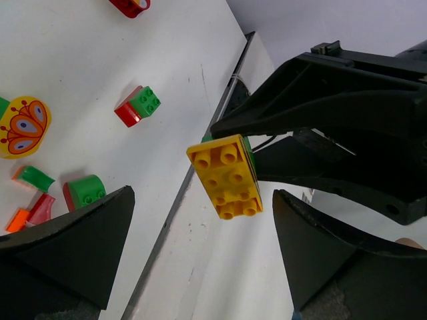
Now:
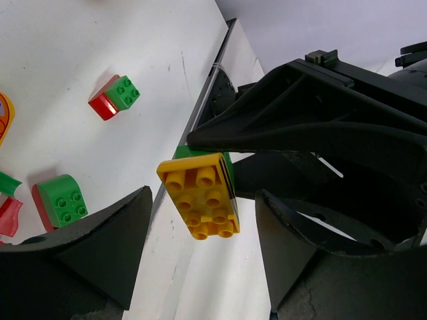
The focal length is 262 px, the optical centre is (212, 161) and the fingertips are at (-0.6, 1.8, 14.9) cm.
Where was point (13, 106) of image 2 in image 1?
[50, 113]
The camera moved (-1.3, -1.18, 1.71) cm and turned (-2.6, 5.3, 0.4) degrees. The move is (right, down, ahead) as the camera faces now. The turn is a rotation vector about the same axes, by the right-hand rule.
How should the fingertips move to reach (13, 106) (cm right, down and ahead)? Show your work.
Match in image 1: (50, 113)
Lens distortion: small
With the camera's turn undone = (50, 113) rotated by (2.6, -5.3, -0.4) degrees = (12, 98)
Shift in y = 98 - 106 = -8 px, too small to triangulate
Depth ≈ 23.7 cm
Right of the camera ≈ -18.3 cm
Down from the camera ≈ -5.1 cm
Offset = (right, down, depth) - fingertips = (-18.3, -5.1, 23.7) - (-0.6, 1.8, 14.9) = (-17.7, -6.9, 8.8) cm
Between the fingers? no
